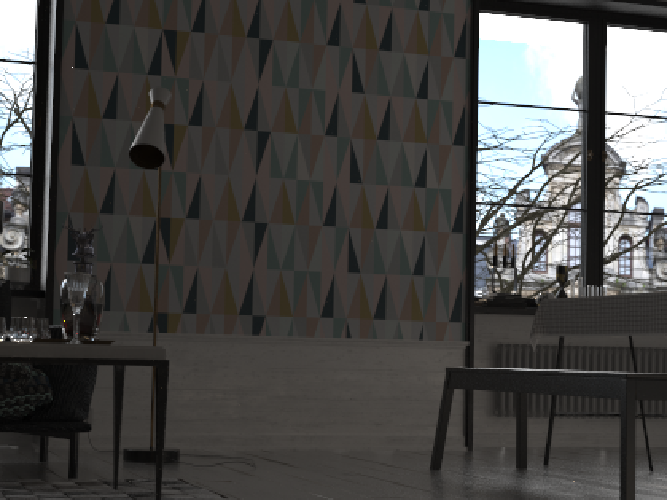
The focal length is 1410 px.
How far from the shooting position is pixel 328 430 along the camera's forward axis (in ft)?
24.6

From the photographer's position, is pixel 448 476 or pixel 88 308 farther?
pixel 448 476

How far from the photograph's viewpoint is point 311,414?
24.5ft

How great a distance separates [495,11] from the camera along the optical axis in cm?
821

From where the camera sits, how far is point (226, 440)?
7284mm

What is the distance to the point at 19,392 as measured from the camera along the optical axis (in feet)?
17.3

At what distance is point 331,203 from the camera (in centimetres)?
758

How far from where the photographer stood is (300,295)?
295 inches

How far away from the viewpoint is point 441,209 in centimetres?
779

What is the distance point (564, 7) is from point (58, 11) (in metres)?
3.02

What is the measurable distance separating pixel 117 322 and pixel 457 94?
2290mm

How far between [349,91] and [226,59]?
2.30 feet

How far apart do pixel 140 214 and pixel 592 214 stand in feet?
9.01

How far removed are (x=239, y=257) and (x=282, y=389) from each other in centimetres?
73

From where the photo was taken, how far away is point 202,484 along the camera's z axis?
17.2 feet

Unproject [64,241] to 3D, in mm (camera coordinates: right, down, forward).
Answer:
(-1359, -44, 7094)

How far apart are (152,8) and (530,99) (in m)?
36.3

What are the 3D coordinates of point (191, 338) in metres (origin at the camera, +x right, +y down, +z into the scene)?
(-0.73, 0.46, 7.26)

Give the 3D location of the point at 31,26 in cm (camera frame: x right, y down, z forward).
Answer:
(-817, -603, 3798)

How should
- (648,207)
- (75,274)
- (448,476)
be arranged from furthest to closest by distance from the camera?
(648,207), (448,476), (75,274)

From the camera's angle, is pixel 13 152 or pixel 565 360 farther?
pixel 13 152

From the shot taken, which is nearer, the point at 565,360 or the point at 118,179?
the point at 118,179

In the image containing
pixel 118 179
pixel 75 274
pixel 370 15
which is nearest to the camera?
pixel 75 274
